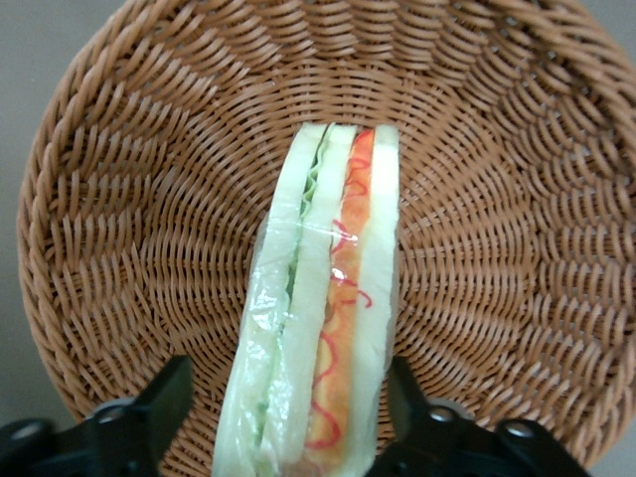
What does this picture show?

A wrapped sandwich-like item with an orange filling and red squiggles lies in a round brown basket, with black gripper fingers at the bottom edge.

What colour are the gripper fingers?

Black

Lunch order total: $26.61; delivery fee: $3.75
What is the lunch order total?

$26.61

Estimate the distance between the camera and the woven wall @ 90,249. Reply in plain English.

Along the camera's viewing axis, the woven wall @ 90,249 is 7.6 inches out.

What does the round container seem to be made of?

Woven wicker

